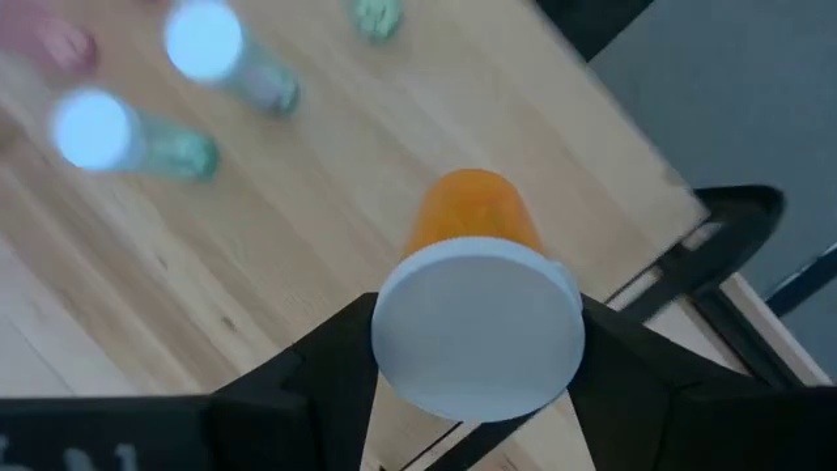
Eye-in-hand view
> The white cap at pixel (478, 308) — how wide is it in reality?
~44 mm
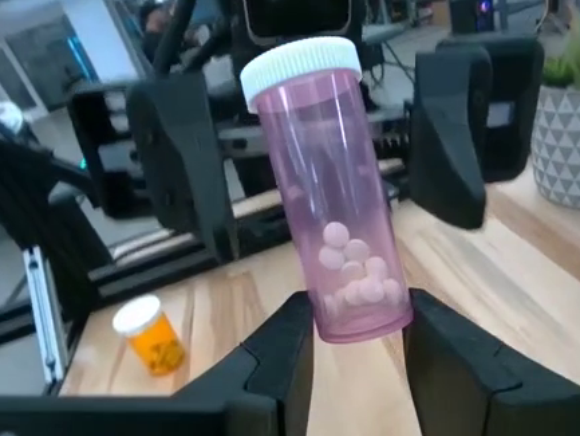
> The pink medicine bottle at pixel (327, 193) — how wide is it in reality?
~22 mm
